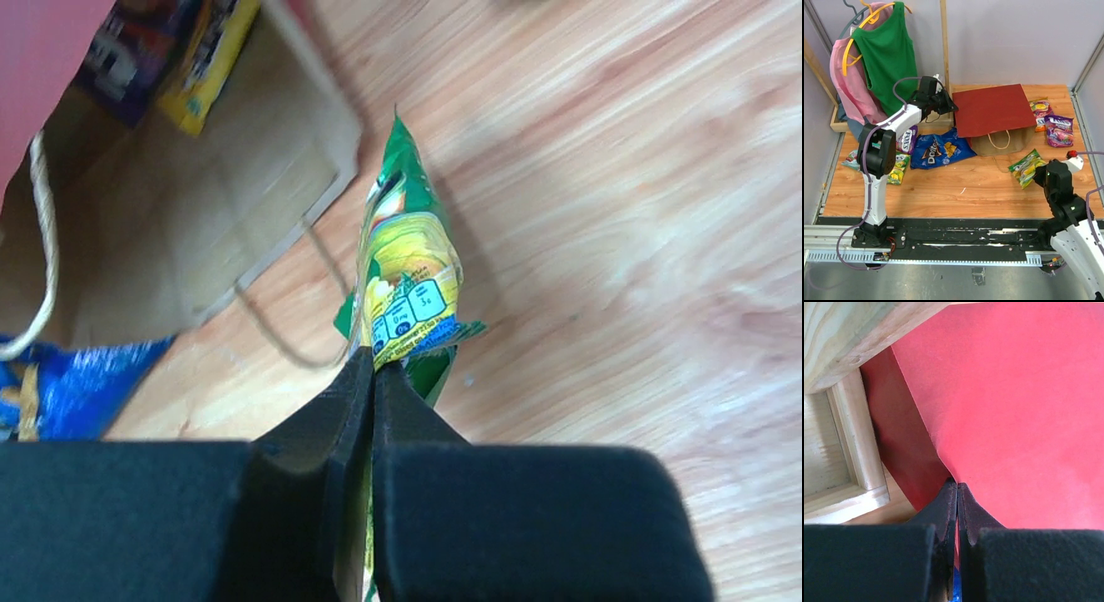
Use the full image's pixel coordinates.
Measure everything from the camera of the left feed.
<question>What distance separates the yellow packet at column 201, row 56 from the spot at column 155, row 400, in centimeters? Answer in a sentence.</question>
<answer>The straight-line distance between the yellow packet at column 201, row 56 and the spot at column 155, row 400 is 26.6 centimeters.</answer>
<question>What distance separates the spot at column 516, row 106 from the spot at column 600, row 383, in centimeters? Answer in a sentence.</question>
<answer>The straight-line distance between the spot at column 516, row 106 and the spot at column 600, row 383 is 15.8 centimeters.</answer>
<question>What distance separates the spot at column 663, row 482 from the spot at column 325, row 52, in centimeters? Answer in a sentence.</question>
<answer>The straight-line distance between the spot at column 663, row 482 and the spot at column 325, row 52 is 36.7 centimeters.</answer>
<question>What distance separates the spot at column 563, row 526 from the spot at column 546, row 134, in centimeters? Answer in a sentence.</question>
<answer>The straight-line distance between the spot at column 563, row 526 and the spot at column 546, row 134 is 26.8 centimeters.</answer>
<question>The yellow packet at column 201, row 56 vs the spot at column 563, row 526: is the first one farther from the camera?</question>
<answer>yep</answer>
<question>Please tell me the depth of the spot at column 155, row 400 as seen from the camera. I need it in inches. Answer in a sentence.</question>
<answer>In camera coordinates, the spot at column 155, row 400 has a depth of 14.7 inches.</answer>
